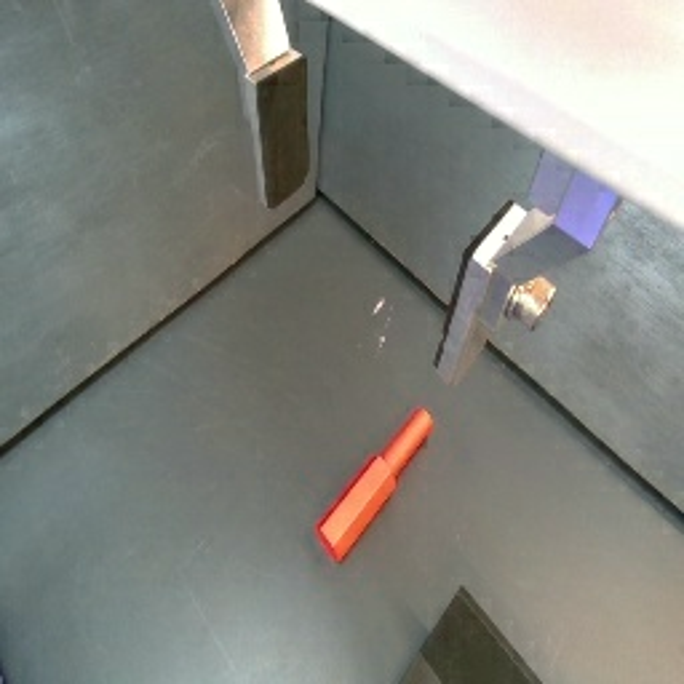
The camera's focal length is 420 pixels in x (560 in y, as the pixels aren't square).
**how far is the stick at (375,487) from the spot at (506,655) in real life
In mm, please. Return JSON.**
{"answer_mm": 100}

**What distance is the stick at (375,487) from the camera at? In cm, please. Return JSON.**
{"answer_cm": 27.3}

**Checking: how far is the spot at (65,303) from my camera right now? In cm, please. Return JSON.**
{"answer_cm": 31.6}

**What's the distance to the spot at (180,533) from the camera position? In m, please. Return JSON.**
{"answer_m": 0.279}

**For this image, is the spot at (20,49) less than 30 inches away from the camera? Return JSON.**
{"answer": true}

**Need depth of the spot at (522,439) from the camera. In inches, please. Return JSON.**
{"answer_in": 12.3}

